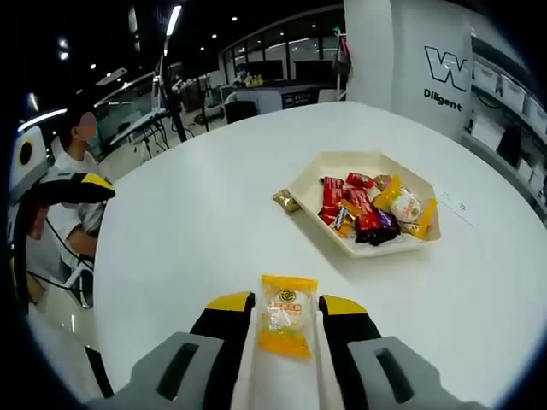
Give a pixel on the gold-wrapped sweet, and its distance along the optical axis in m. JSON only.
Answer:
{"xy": [285, 201], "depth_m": 0.247}

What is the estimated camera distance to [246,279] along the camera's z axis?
0.570ft

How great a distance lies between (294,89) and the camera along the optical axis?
180.1cm

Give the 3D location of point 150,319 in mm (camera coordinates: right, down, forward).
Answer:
(-149, 118, 134)

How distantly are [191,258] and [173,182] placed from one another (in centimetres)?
21.8

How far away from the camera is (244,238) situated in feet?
0.699

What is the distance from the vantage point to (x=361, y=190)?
0.771 feet

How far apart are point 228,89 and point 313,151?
4.839 metres

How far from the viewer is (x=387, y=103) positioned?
1698 millimetres

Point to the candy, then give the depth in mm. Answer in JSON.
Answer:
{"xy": [285, 314], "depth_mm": 138}

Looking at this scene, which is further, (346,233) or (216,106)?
(216,106)

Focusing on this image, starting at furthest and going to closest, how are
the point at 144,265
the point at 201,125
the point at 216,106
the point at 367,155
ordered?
the point at 216,106
the point at 201,125
the point at 367,155
the point at 144,265

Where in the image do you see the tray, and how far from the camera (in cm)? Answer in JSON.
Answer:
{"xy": [313, 213], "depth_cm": 18.9}

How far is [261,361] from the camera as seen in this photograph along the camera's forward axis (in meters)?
0.114

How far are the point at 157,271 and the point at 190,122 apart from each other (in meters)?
4.547

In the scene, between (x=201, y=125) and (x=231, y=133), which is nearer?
(x=231, y=133)

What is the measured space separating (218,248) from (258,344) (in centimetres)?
12.1

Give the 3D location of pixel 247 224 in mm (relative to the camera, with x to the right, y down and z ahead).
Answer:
(-47, 13, 229)

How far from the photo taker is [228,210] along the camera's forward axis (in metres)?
0.250

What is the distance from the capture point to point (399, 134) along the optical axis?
18.15 inches
